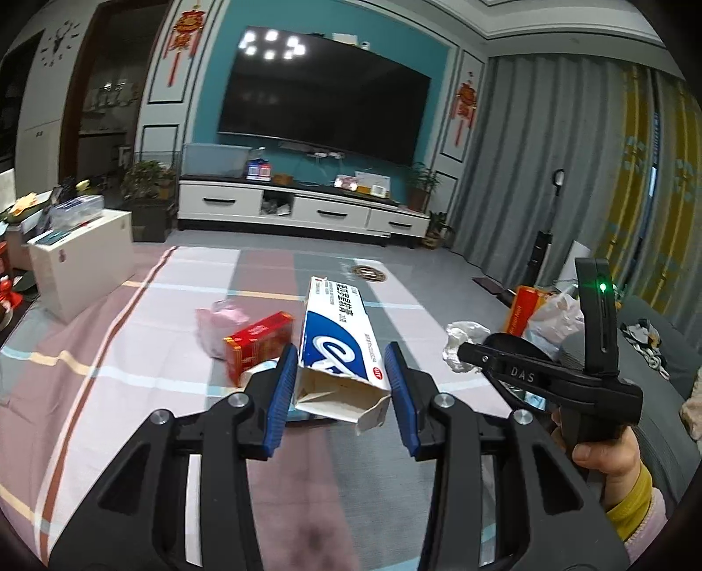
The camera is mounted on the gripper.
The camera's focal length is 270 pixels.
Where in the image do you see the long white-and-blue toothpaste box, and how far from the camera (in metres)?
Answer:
(336,338), 0.12 m
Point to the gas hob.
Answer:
Not in frame.
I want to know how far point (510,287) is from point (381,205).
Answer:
1.37 m.
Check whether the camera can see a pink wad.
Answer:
Yes.
